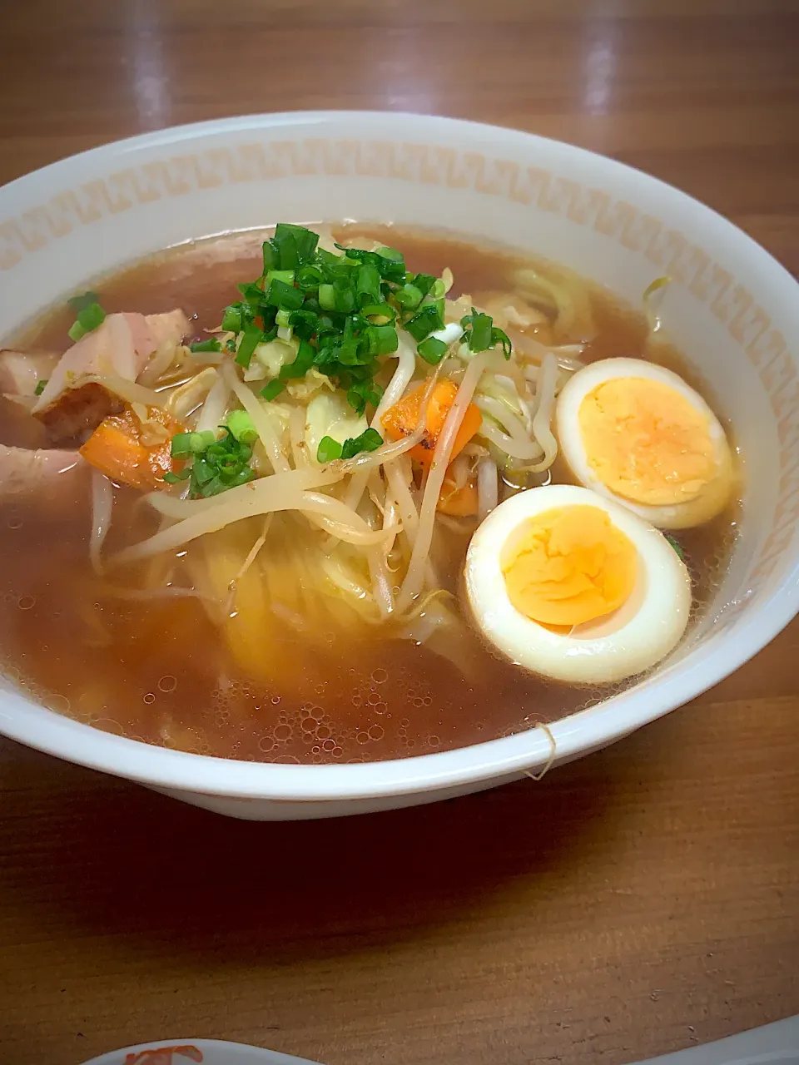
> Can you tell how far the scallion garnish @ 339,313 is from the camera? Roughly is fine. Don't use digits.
Two hundred thirty-five millimetres.
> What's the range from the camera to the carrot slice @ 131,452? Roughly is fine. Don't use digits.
Two hundred fifty-three millimetres.
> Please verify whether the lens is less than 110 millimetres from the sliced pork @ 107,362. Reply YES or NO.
NO.
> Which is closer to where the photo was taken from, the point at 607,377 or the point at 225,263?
The point at 607,377.
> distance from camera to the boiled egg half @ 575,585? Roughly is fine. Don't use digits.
Two hundred twenty-four millimetres.
